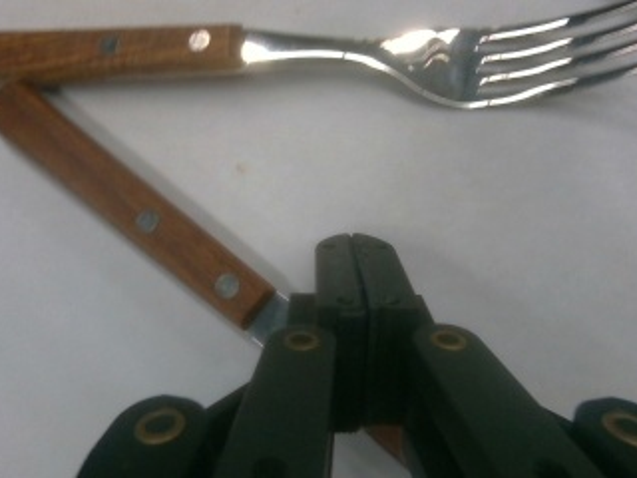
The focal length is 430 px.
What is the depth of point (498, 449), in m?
0.047
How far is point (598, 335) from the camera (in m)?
0.106
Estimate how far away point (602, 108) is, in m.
0.115
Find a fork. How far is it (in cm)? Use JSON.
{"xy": [474, 68], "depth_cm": 12.0}
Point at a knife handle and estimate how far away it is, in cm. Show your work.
Pixel: (32, 124)
Edges: (111, 222), (144, 183)
Size in the image = sqrt((144 - 111)**2 + (222 - 183)**2) = 51 px
Real size ~ 1.4 cm
Distance = focal length * real size / size in the image = 430 * 1.4 / 51 = 11.8 cm
